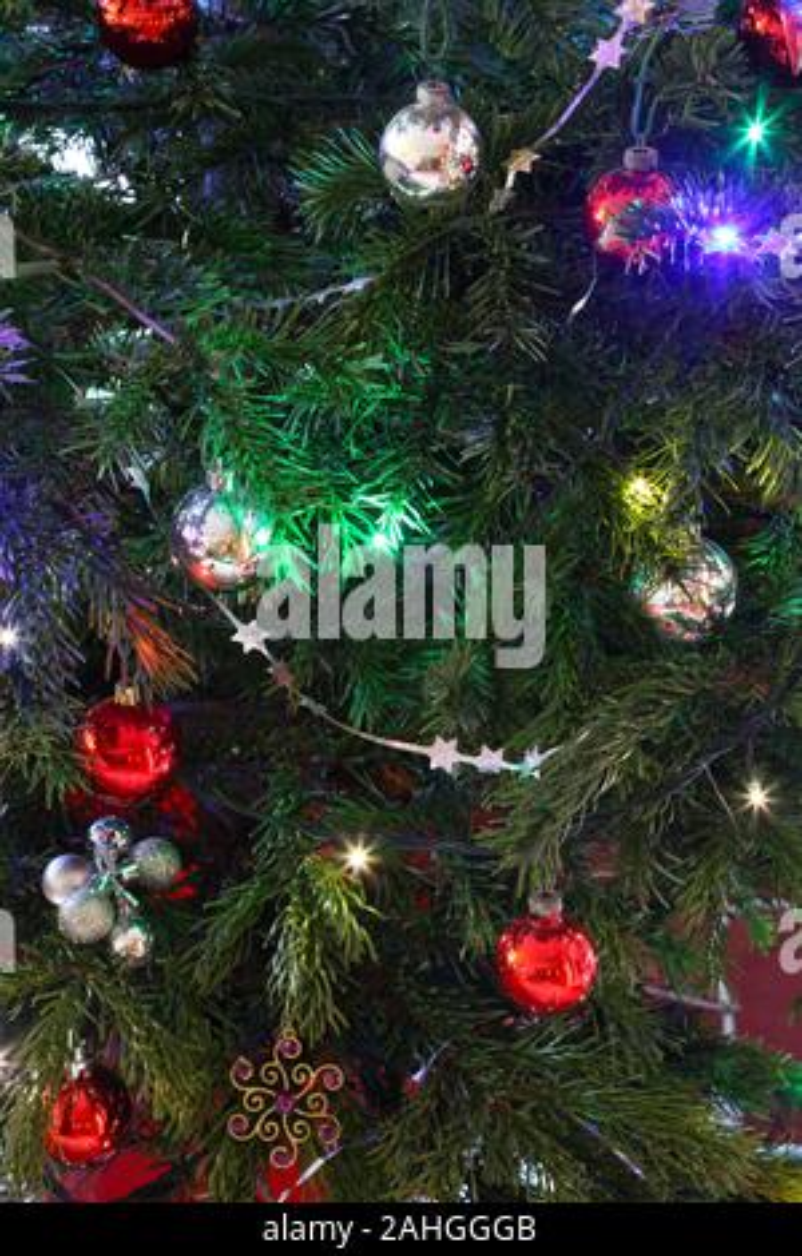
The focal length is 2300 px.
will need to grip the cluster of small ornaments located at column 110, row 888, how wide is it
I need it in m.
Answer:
0.07 meters.
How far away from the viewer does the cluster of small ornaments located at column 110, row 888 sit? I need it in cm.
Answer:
144 centimeters.
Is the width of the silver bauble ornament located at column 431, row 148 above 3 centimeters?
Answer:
Yes.
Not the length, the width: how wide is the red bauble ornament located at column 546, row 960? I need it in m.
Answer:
0.06 meters.
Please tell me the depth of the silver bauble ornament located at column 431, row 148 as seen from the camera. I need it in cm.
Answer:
127 centimeters.
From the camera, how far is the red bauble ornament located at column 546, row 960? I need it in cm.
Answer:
141 centimeters.
